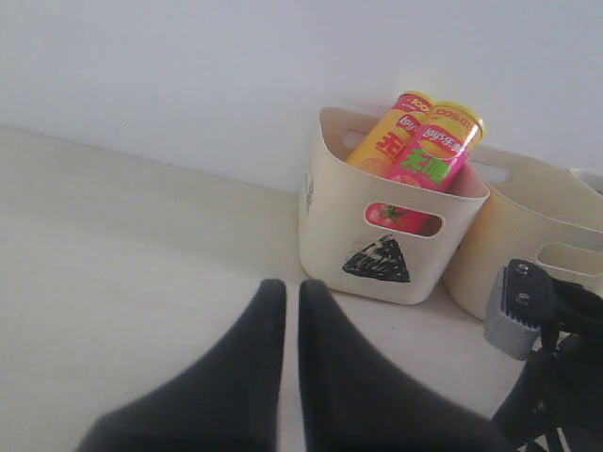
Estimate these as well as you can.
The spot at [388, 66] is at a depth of 0.601 m.
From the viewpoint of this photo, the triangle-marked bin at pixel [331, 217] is 0.458 m away.
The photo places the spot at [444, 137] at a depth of 0.509 m.
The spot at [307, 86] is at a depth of 0.613 m.
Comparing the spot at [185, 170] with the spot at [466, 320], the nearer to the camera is the spot at [466, 320].
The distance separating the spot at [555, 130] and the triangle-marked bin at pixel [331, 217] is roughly 0.391 m.
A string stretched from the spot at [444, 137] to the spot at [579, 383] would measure 0.330 m.
